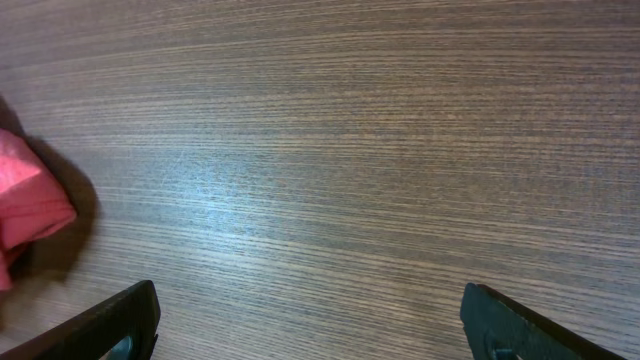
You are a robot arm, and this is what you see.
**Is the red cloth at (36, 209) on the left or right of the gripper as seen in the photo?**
left

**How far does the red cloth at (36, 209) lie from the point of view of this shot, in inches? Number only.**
9.1

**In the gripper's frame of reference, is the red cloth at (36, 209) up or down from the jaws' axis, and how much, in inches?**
1.8 down

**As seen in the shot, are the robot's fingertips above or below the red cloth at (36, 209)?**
below

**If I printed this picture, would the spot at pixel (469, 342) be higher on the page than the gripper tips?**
no

